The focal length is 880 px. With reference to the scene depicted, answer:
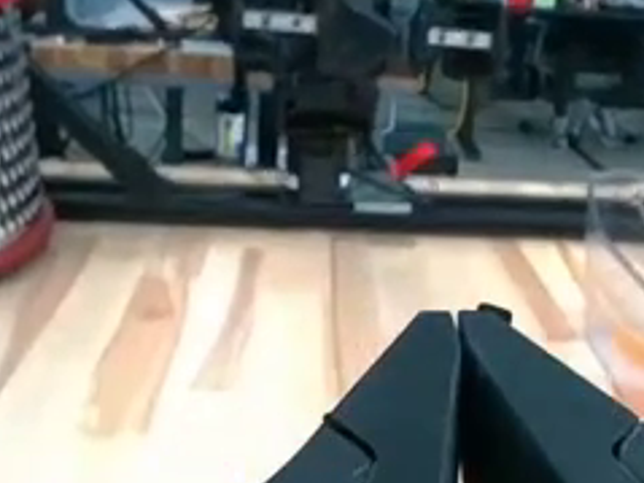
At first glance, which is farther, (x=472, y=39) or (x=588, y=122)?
(x=588, y=122)

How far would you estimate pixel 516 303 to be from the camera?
64.0 cm

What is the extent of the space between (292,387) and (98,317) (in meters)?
0.157

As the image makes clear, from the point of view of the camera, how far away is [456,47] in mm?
611

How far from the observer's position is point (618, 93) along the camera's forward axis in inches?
170.14

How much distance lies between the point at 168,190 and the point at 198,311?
202 mm

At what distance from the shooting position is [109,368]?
0.528 meters

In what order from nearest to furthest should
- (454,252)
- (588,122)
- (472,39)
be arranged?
(472,39) → (454,252) → (588,122)

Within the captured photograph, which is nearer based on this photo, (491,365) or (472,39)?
(491,365)

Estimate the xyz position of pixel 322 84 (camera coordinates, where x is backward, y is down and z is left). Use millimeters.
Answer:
(-746, -133, -1)

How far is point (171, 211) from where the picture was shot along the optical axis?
772 mm

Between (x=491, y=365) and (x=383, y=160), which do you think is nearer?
(x=491, y=365)

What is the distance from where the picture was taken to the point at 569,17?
13.775ft

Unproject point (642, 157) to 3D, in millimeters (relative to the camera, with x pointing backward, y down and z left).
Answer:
(-4046, -395, -1519)

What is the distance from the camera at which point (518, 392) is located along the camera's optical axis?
0.082 meters

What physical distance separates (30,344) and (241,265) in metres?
0.183

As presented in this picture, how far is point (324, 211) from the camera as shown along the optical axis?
768 millimetres

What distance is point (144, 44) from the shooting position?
1.769 metres

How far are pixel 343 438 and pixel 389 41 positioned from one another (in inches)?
19.94

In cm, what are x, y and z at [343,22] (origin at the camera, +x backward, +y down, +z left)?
(-57.4, -14.3, -1.5)

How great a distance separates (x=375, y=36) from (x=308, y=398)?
0.761ft

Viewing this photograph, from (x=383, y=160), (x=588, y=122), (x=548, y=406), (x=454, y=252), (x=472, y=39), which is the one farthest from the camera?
(x=588, y=122)

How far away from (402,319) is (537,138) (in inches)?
151.61
